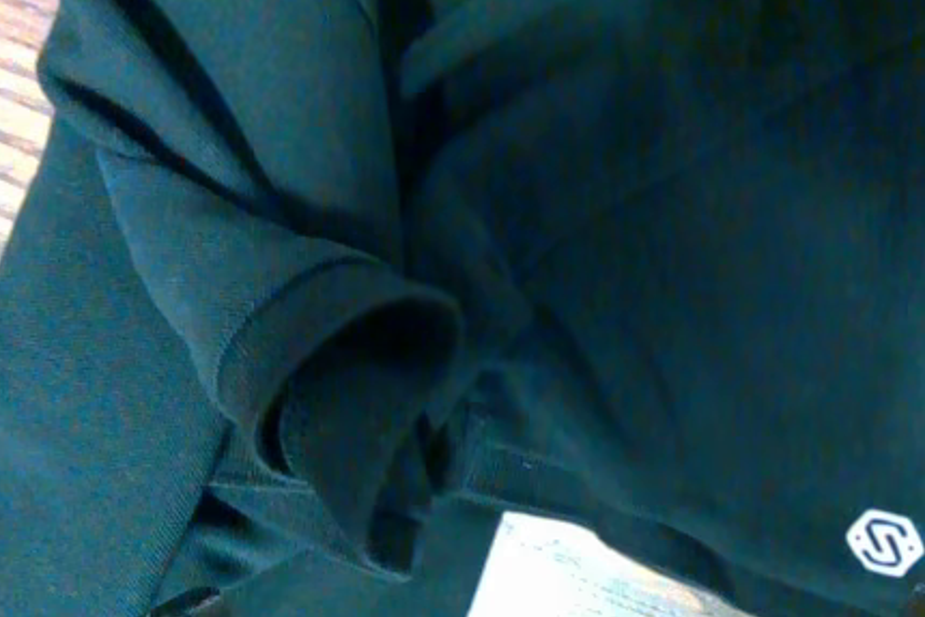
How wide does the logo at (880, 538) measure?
1.9 centimeters
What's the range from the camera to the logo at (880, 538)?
18.9 centimeters
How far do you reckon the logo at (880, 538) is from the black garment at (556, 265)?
11.4 centimeters
